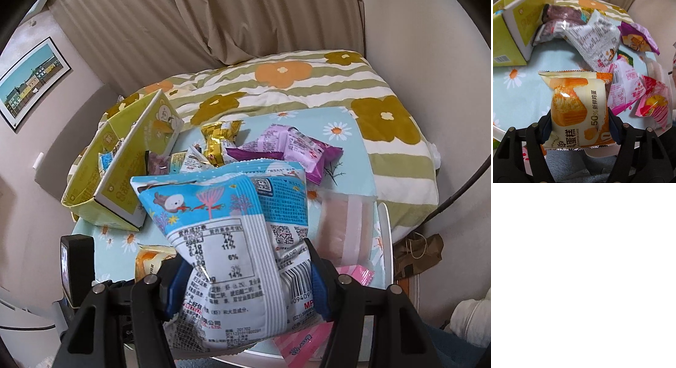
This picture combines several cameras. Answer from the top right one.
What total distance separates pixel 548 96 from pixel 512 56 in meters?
0.114

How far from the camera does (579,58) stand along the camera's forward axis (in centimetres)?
17.4

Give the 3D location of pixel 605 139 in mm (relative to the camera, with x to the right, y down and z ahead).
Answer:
(24, 55, 86)

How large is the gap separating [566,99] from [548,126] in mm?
33

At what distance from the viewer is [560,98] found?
0.083 meters

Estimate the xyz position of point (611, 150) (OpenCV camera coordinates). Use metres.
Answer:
(0.048, 0.105, 0.123)

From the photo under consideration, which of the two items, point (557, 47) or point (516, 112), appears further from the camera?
point (557, 47)

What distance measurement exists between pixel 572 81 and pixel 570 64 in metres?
0.090

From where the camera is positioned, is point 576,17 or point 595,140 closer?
point 595,140

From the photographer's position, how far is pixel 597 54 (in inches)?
5.79

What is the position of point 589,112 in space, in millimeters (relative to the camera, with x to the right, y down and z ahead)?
(5, 22, 86)

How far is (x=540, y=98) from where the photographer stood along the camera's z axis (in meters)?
0.138

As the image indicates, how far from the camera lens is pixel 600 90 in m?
0.096

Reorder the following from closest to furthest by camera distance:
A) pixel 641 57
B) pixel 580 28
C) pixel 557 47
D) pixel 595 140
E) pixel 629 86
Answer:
pixel 595 140, pixel 580 28, pixel 629 86, pixel 557 47, pixel 641 57

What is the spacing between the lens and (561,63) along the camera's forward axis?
16.5cm

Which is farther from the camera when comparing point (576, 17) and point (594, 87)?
point (576, 17)

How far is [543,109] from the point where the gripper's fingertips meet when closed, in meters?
0.064

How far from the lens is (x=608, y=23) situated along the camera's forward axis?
0.122m

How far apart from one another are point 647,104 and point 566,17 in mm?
244

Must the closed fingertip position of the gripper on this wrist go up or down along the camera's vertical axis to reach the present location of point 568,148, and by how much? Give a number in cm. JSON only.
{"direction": "down", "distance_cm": 3.5}

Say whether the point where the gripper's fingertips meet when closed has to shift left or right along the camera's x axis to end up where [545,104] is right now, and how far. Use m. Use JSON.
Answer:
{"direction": "left", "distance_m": 0.061}

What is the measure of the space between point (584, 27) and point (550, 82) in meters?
0.105

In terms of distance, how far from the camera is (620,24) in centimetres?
24.1

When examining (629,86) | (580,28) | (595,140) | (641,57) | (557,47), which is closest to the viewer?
(595,140)

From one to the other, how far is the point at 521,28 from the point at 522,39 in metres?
0.022

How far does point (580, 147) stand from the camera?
0.081m

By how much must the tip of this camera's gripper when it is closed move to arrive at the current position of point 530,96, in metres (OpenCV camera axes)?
(-0.090, -0.018, 0.002)
